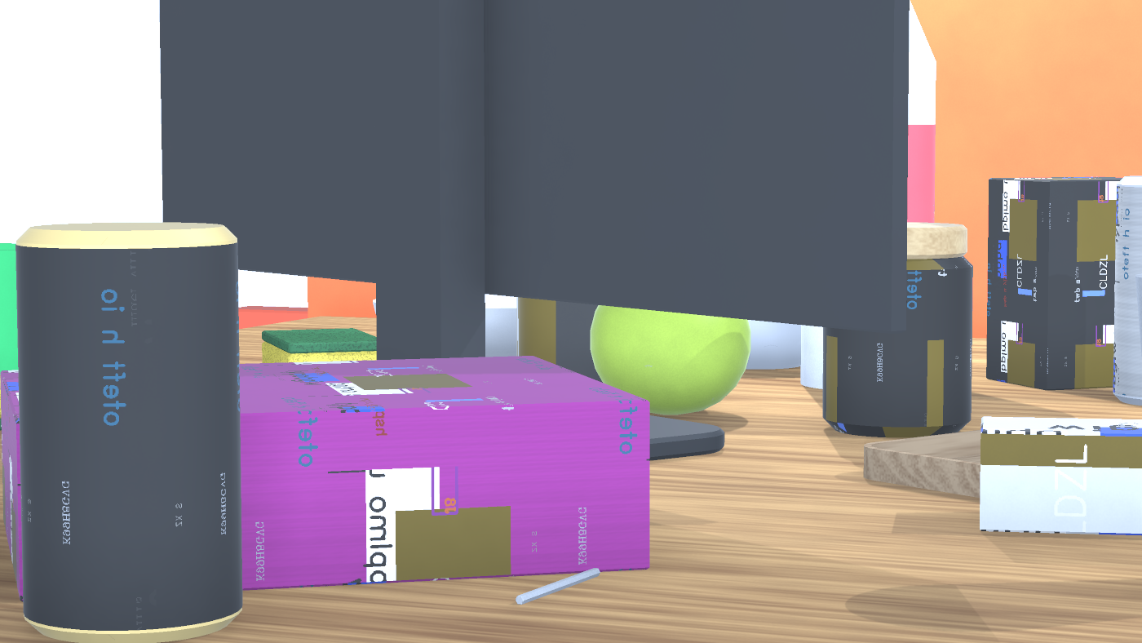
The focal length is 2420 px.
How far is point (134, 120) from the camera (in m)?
4.969
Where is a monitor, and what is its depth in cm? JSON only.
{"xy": [551, 157], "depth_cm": 108.8}
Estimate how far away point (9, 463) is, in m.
0.847
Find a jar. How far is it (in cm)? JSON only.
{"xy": [913, 361], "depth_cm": 116.2}
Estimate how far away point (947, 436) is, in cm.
107.8
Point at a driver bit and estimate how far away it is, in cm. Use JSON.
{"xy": [557, 586], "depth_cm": 79.2}
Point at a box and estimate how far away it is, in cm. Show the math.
Position in the image: (1051, 281)
Edge pixels: (1051, 390), (1055, 177)
Size in pixels = √((1055 - 1051)² + (390 - 177)²) = 213 px
True size ≈ 12.0 cm
Depth = focal length · true size / size in pixels = 2420 · 12.0 / 213 = 136.3 cm
